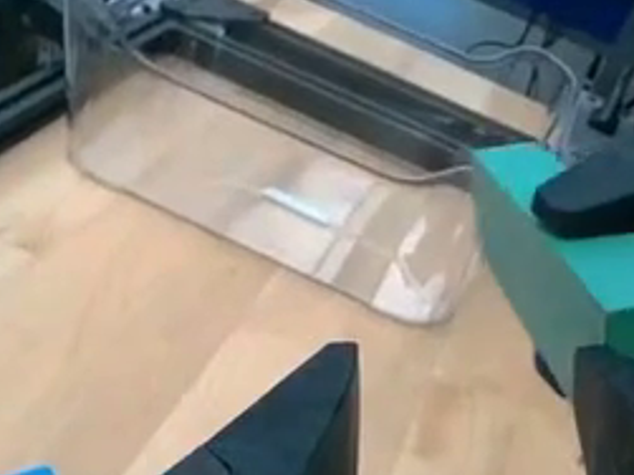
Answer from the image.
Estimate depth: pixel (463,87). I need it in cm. 64 centimetres.
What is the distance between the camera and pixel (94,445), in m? 0.32 metres.
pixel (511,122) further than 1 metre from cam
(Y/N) N.
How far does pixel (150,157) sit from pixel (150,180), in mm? 13 millimetres.
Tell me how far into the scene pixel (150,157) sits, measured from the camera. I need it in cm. 43 centimetres.
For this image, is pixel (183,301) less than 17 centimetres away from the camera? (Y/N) N.
